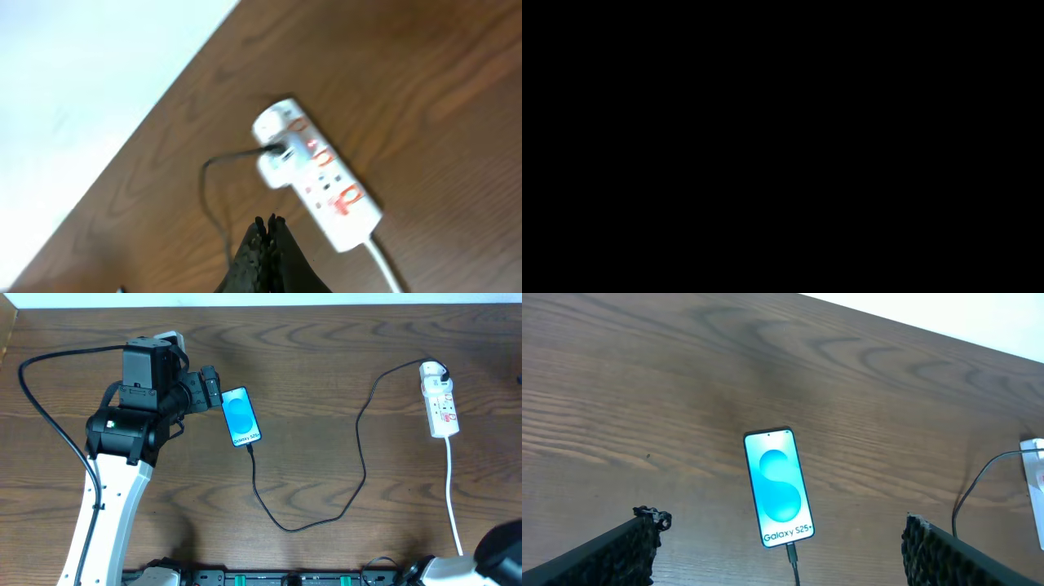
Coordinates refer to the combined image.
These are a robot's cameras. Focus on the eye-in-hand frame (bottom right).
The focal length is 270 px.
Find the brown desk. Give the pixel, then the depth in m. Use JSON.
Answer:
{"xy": [644, 389], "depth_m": 0.373}

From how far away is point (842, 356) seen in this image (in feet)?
1.557

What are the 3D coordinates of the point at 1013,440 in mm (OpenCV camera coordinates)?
(458, 2, 526)

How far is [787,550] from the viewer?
1.181 ft

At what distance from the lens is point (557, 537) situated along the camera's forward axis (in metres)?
0.304

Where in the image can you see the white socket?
(1036,456)

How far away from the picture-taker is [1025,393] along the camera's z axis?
1.877 feet

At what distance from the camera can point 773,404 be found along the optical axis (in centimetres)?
41.6

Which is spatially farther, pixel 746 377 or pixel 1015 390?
pixel 1015 390

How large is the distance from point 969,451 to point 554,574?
1.921ft

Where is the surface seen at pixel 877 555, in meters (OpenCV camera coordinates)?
(0.137, 0.173, 0.393)

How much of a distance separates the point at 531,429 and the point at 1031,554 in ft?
2.596

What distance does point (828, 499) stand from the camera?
0.397m

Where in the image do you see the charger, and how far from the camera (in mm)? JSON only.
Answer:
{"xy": [789, 557], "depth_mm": 358}

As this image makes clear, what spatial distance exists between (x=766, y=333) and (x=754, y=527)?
313 mm

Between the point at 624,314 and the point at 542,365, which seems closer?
the point at 542,365

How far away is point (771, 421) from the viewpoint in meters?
0.408

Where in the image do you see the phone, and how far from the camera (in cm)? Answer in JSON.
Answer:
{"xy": [779, 489], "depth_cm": 37.4}

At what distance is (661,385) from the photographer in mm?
380

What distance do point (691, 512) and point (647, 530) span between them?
273 mm

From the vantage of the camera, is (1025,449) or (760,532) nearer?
(760,532)
